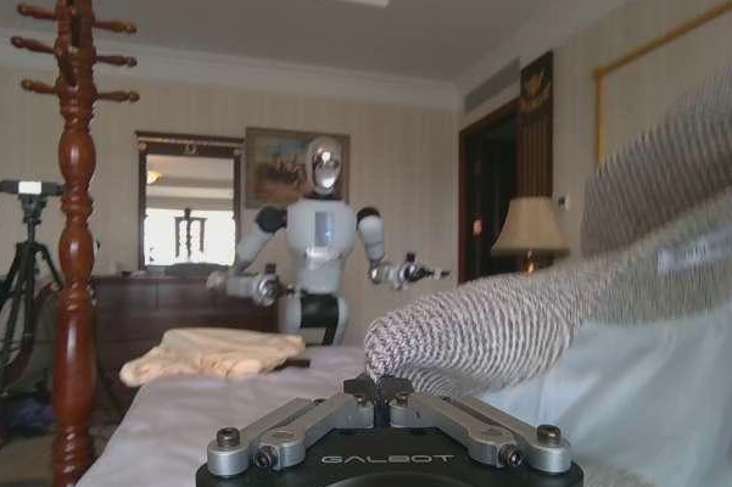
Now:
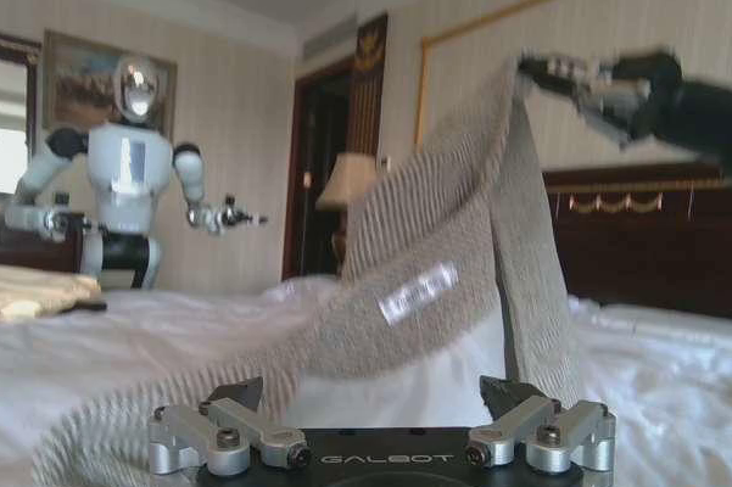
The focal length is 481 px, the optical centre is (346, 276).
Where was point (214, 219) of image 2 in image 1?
[397, 276]
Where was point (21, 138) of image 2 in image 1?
[228, 216]
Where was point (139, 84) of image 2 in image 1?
[326, 162]
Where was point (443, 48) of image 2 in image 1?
[622, 74]
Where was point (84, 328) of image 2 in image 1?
[297, 383]
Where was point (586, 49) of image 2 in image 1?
out of view
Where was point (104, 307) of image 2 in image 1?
[308, 363]
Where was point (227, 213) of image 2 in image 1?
[409, 269]
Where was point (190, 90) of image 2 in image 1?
[362, 157]
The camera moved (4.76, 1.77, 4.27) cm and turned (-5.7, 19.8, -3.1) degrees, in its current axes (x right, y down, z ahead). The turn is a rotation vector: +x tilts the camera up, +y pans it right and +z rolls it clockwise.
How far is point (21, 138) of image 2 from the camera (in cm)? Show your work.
In image 1: (228, 216)
Lens distortion: small
Corrected for the turn = (228, 216) rotated by (5.7, -19.8, 3.1) degrees = (28, 139)
Disparity in x = 28 - 21 = 7 px, too small to triangulate
Depth by eye ≈ 292.4 cm
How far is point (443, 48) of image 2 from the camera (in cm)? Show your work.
In image 1: (622, 74)
Lens distortion: small
Corrected for the turn = (622, 74) rotated by (5.7, -19.8, 3.1) degrees = (448, 55)
Disparity in y = 55 - 48 = 7 px, too small to triangulate
Depth by eye ≈ 258.6 cm
